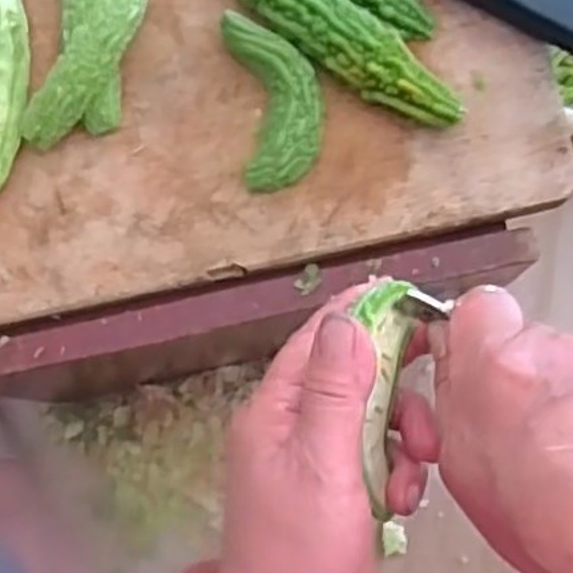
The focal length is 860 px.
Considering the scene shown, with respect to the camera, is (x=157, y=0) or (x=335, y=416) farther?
(x=157, y=0)

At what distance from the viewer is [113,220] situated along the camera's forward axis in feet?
1.593

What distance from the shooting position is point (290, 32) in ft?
1.584

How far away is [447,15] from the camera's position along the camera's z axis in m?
0.498

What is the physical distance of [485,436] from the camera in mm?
272

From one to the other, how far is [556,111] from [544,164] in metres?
0.030

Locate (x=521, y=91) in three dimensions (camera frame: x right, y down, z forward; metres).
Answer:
(0.129, -0.105, 0.489)

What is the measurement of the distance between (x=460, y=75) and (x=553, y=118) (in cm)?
5.6

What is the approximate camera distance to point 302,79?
47.6 centimetres

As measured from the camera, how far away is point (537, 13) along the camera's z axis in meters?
0.474

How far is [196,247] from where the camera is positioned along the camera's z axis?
48.1cm

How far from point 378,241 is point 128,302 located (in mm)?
142

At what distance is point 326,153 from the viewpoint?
486mm

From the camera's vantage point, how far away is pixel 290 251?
48.0 centimetres

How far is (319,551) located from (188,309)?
23.6 centimetres

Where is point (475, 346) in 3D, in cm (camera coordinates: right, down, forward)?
(6.2, 2.0, 28.3)

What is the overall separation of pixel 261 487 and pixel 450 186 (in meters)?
0.251

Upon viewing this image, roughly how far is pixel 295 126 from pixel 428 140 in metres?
0.074

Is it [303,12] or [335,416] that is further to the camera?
[303,12]

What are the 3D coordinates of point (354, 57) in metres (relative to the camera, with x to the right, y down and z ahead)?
(0.036, -0.118, 0.469)
